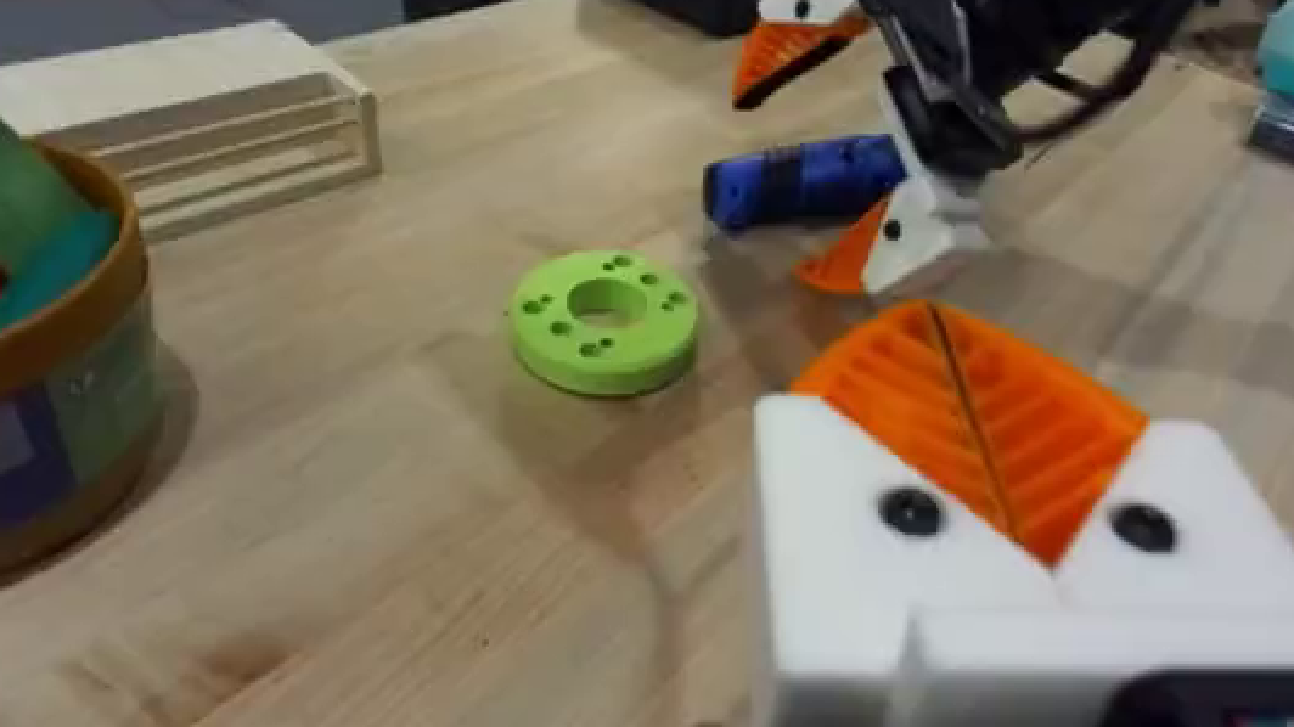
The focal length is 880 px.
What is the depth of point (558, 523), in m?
0.338
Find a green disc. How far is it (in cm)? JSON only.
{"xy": [606, 317], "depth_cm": 43.4}
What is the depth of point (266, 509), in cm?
32.5
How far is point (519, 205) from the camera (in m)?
0.506
